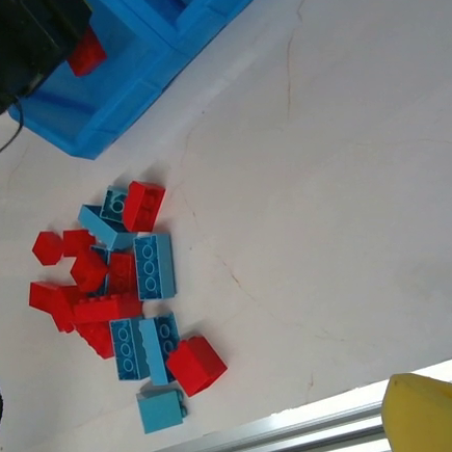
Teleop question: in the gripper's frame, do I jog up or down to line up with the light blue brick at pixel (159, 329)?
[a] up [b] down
[b] down
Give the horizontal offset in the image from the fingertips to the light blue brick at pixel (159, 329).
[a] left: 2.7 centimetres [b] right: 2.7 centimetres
[a] left: 2.7 centimetres
